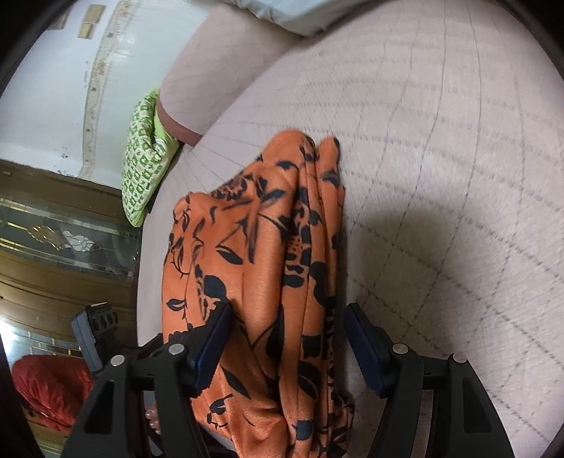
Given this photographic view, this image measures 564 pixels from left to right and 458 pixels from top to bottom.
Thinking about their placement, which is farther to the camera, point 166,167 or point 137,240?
point 137,240

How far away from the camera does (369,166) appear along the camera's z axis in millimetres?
147

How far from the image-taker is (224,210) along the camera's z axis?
161 mm

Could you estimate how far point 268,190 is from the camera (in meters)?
0.134

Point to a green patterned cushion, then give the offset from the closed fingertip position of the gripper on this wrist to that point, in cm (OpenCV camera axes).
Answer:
(144, 155), offset (-46.9, -34.3, 42.8)

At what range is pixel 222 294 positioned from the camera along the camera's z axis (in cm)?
12.3

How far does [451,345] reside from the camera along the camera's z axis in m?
0.081

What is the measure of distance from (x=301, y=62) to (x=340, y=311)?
1.156 ft

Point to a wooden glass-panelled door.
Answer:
(63, 243)

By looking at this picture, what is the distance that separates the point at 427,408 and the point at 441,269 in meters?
0.082

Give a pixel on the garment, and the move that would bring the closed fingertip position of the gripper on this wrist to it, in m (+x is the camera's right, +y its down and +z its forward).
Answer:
[261, 268], offset (-0.015, -0.026, -0.014)

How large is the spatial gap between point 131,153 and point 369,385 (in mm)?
880

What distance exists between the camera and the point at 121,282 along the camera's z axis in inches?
41.16

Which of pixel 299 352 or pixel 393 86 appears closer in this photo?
pixel 299 352

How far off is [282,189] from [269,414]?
130mm

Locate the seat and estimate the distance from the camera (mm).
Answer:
(440, 159), 103 mm

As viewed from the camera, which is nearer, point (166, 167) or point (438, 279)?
point (438, 279)

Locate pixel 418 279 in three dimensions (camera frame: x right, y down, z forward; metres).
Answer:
(0.075, 0.018, 0.106)

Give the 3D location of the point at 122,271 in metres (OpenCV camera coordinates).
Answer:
(-1.025, 0.145, 1.065)

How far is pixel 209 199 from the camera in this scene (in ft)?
0.638

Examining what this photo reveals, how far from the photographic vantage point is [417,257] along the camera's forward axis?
0.109 m
